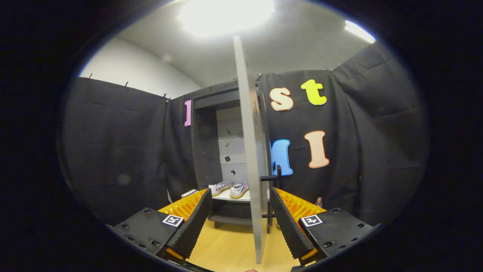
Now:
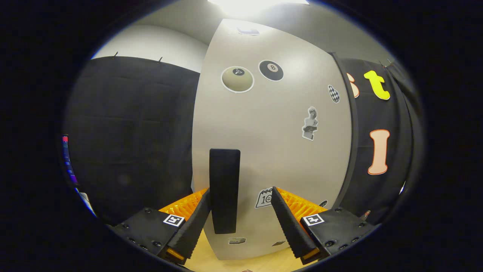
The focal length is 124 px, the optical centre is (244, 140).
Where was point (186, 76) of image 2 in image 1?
[150, 101]
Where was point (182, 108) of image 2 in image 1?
[149, 132]
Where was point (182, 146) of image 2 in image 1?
[154, 165]
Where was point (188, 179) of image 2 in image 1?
[164, 194]
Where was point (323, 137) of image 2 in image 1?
[243, 151]
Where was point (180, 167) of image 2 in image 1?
[156, 184]
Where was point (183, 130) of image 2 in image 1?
[152, 152]
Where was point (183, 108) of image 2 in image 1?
[150, 132]
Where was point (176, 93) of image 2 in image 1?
[143, 118]
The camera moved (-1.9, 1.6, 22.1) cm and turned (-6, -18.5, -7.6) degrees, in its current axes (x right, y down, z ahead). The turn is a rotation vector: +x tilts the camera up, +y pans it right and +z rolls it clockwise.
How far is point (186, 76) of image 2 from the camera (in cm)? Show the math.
In image 1: (150, 101)
Lens distortion: too large to triangulate
Estimated depth ≈ 98.8 cm
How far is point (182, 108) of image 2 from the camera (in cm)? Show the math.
In image 1: (149, 132)
Lens distortion: too large to triangulate
Estimated depth ≈ 95.8 cm
